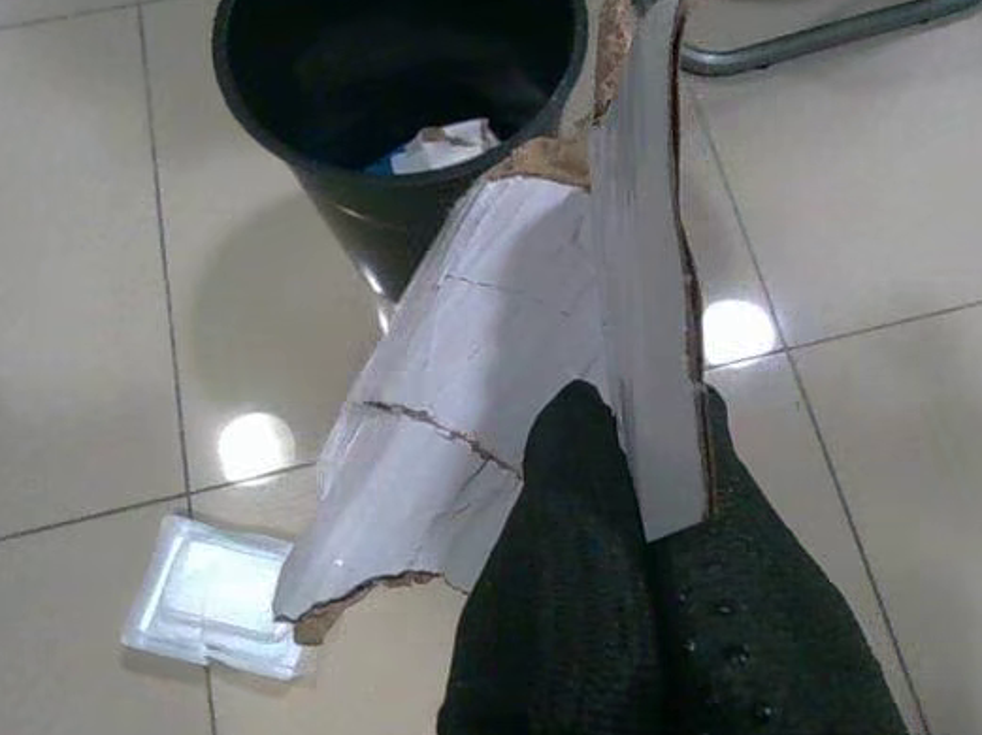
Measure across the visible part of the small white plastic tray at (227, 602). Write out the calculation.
Actual size: about 10.5 cm
Edges: (212, 664), (245, 533)
Apparent size = sqrt((245 - 212)^2 + (664 - 533)^2) = 135 px
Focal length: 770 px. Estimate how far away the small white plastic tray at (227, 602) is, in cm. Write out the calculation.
Depth = focal length * actual size / apparent size = 770 * 10.5 / 135 = 59.9 cm
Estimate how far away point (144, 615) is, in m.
0.62
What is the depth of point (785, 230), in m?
0.77
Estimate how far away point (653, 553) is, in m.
0.07
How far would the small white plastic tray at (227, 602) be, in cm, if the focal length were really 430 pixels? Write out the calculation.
Depth = focal length * actual size / apparent size = 430 * 10.5 / 135 = 33.4 cm
